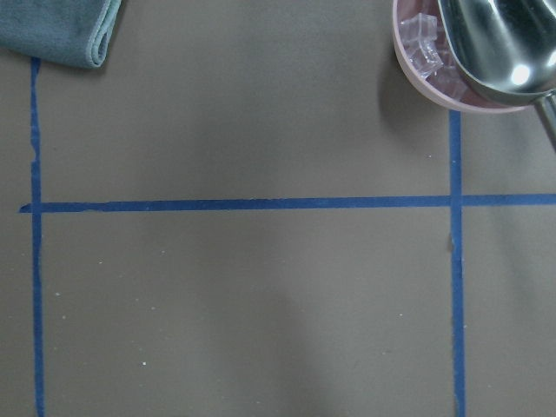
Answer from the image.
Give me the range from the camera to the spot at pixel (228, 162). In cm, please. Digits only.
38.0

Give me the range from the camera to the spot at pixel (296, 403). In cm, please. Digits only.
37.6

Give me the range from the camera to the spot at pixel (188, 81). In cm, please. Digits only.
38.3

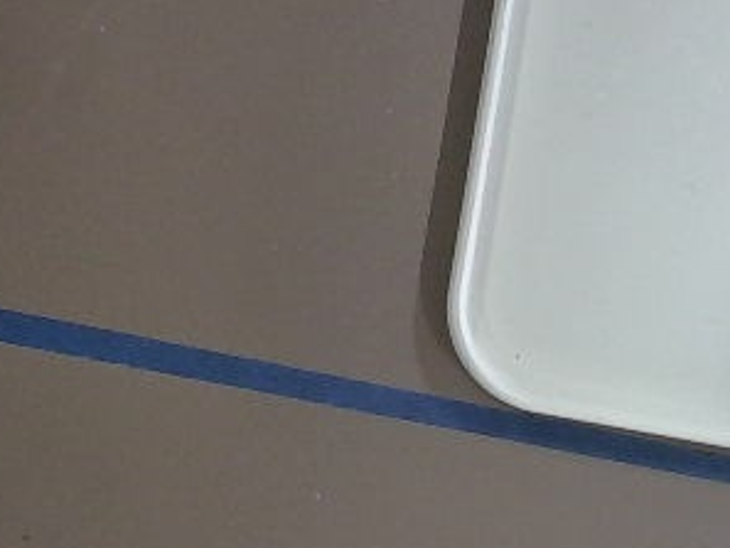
Give me the range from the camera to the spot at pixel (551, 89). In cm, please. Digits only.
39.9

Give me the range from the camera to the spot at pixel (360, 401). In cm, please. Digits only.
36.9

Give me the range from the camera to the spot at pixel (608, 441). In cm, please. Digits only.
39.2

